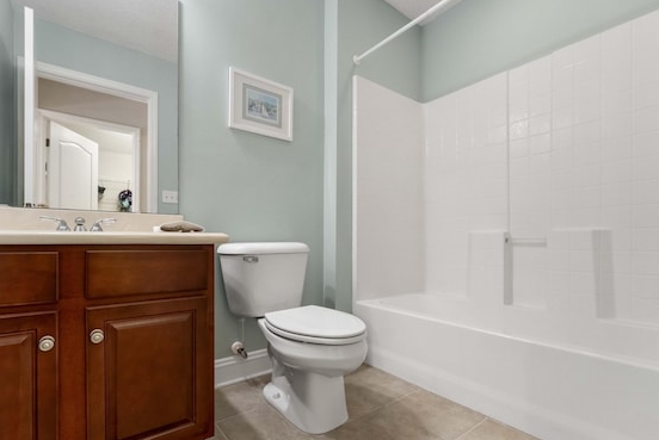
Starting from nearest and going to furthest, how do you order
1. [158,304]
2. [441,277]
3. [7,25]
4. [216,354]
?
[158,304] < [7,25] < [216,354] < [441,277]

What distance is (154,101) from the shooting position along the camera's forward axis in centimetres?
155

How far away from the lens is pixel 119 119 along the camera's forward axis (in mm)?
1473

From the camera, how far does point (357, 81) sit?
7.30 feet

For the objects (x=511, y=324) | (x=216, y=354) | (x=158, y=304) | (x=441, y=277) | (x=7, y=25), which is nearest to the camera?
(x=158, y=304)

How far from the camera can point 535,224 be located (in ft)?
6.61

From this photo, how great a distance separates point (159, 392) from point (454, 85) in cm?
260

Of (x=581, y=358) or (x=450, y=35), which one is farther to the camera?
(x=450, y=35)

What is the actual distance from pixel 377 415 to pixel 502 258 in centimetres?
126

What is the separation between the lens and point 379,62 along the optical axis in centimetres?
238

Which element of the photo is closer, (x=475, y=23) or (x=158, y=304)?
(x=158, y=304)

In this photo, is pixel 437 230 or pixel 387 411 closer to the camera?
pixel 387 411

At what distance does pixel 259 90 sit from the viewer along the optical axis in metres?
1.89

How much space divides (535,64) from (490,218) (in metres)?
0.98

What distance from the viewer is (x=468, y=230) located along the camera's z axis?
7.66 ft

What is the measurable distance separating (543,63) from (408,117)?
0.89 m

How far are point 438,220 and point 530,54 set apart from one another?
1.20 meters

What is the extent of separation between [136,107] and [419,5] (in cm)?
212

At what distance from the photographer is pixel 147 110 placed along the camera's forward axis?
1.54 metres

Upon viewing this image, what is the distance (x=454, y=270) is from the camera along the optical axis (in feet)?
7.90

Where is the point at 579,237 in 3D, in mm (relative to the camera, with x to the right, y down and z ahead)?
(1342, 96, 1800)

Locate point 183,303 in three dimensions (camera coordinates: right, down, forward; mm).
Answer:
(-492, 281, 1093)

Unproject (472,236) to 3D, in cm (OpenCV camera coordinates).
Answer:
(98, 12, 229)
